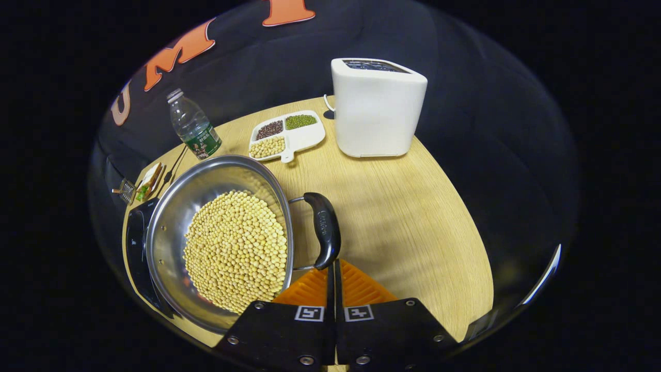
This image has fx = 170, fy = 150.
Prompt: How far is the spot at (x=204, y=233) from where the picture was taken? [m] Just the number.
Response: 0.211

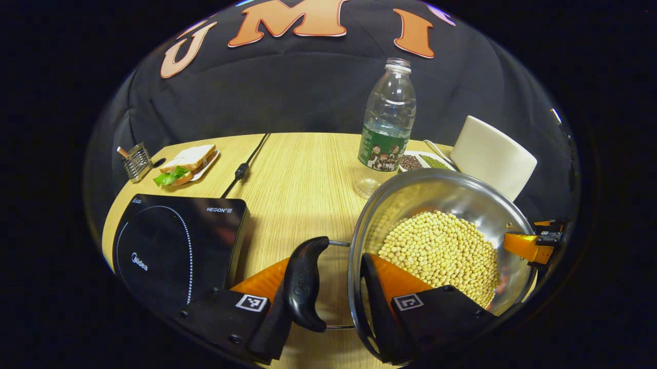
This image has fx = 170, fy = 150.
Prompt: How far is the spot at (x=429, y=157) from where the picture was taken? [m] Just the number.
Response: 0.348

